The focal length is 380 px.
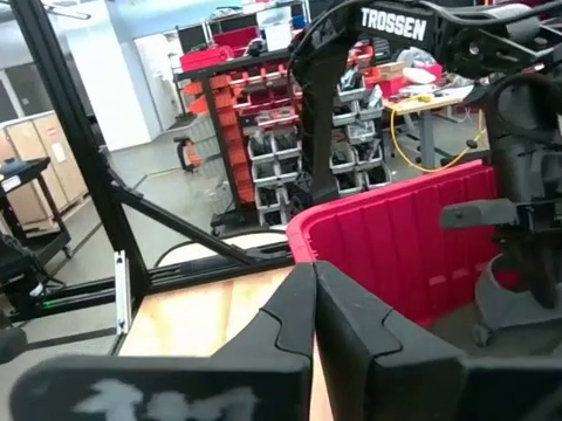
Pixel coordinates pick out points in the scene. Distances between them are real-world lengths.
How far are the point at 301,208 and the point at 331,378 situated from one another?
1.984ft

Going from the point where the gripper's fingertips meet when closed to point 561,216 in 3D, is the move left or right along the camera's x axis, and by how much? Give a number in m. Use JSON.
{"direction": "right", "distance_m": 0.225}

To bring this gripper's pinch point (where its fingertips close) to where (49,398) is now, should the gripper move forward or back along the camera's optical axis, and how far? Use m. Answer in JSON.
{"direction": "back", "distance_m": 0.075}

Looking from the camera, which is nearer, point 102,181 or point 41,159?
point 102,181

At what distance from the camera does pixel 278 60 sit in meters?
2.109

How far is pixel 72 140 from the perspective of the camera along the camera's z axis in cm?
61.3

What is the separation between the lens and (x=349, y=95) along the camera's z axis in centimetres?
205.7

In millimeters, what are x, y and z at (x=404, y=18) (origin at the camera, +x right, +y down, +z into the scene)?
(125, -195, 382)

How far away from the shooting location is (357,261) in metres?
0.467

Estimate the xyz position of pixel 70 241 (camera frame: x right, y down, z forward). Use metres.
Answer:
(-1.822, 0.269, 3.214)

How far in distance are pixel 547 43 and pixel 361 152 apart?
2009 millimetres

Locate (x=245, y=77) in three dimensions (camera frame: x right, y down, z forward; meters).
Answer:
(-0.215, -0.795, 2.254)

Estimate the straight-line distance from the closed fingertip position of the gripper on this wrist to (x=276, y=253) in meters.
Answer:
0.640

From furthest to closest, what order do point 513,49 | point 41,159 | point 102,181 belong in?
point 41,159 → point 102,181 → point 513,49

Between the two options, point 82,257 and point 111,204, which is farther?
point 82,257

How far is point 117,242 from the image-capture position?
27.08 inches

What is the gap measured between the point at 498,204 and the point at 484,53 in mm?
131

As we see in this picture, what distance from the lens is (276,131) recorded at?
7.548ft

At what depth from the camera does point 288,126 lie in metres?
2.285

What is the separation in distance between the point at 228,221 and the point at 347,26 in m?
2.431

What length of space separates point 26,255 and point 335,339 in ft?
2.714

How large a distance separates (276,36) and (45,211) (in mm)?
2457

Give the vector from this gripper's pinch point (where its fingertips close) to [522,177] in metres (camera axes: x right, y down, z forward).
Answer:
(0.196, -0.047, 0.210)

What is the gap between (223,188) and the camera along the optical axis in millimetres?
2982

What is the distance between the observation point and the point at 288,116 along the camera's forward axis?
2231 millimetres

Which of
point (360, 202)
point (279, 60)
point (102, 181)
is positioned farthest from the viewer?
point (279, 60)

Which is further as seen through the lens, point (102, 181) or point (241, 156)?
point (241, 156)
